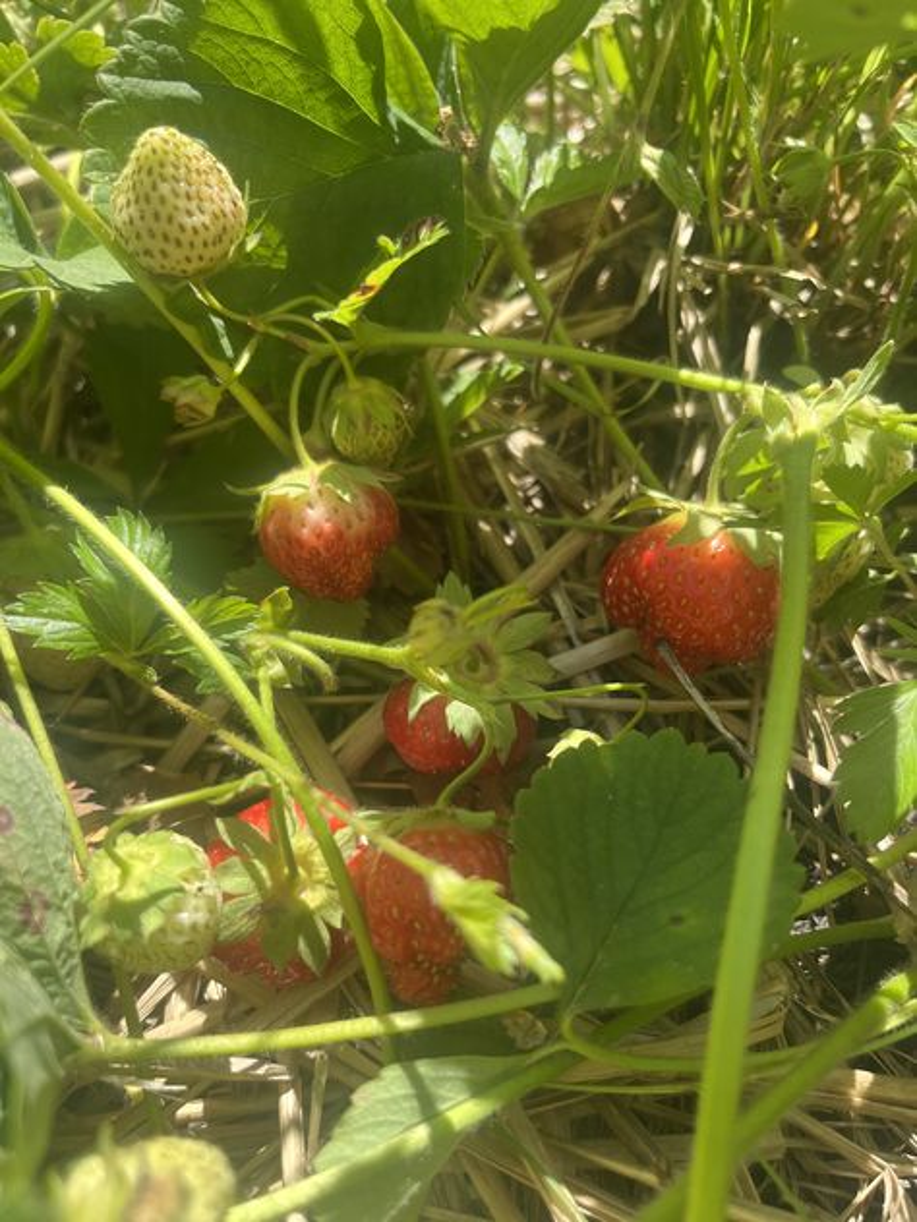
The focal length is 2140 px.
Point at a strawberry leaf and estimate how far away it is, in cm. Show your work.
Location: (635, 867)
Edges: (631, 1004), (639, 733)
Apparent size = sqrt((639 - 631)**2 + (1004 - 733)**2) = 271 px
Actual size ~ 4.5 cm
Distance = focal length * actual size / apparent size = 2140 * 4.5 / 271 = 35.5 cm
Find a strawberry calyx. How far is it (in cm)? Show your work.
Location: (279, 892)
Edges: (267, 801), (287, 967)
Apparent size = sqrt((287 - 267)**2 + (967 - 801)**2) = 167 px
Actual size ~ 2.8 cm
Distance = focal length * actual size / apparent size = 2140 * 2.8 / 167 = 35.9 cm
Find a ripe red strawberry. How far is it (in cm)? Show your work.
Location: (283, 898)
Edges: (266, 983), (318, 789)
Apparent size = sqrt((318 - 266)**2 + (983 - 789)**2) = 201 px
Actual size ~ 3.4 cm
Distance = focal length * actual size / apparent size = 2140 * 3.4 / 201 = 36.2 cm
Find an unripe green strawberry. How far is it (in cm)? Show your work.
Location: (177, 205)
Edges: (147, 128), (204, 273)
Apparent size = sqrt((204 - 147)**2 + (273 - 128)**2) = 156 px
Actual size ~ 2.7 cm
Distance = focal length * actual size / apparent size = 2140 * 2.7 / 156 = 37.0 cm
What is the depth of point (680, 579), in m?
0.393
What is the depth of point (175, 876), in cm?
34.2
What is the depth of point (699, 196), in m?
0.420
